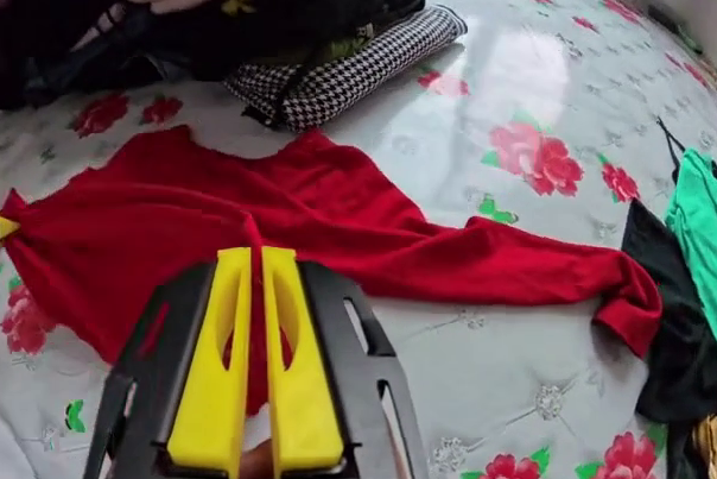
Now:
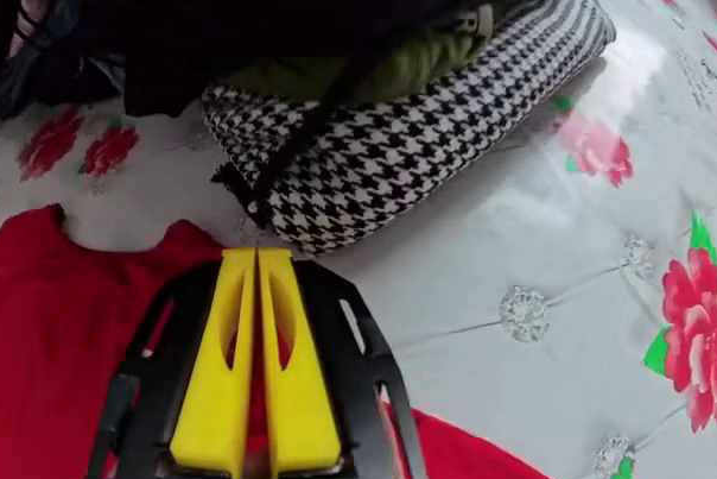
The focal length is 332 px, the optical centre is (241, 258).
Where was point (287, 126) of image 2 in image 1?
[288, 75]
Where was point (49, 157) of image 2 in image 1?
[104, 120]
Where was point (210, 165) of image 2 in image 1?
[237, 109]
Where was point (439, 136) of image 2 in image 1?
[350, 74]
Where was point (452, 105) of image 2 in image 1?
[355, 63]
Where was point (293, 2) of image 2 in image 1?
[291, 25]
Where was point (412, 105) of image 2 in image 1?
[338, 63]
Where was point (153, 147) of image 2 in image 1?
[196, 105]
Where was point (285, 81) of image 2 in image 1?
[286, 57]
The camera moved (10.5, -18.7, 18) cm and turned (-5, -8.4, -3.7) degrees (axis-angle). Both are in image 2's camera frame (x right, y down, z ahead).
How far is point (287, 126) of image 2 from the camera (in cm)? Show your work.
In image 1: (288, 75)
Lens distortion: too large to triangulate
Estimated depth ≈ 17.1 cm
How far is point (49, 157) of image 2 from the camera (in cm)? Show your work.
In image 1: (104, 120)
Lens distortion: too large to triangulate
Estimated depth ≈ 39.7 cm
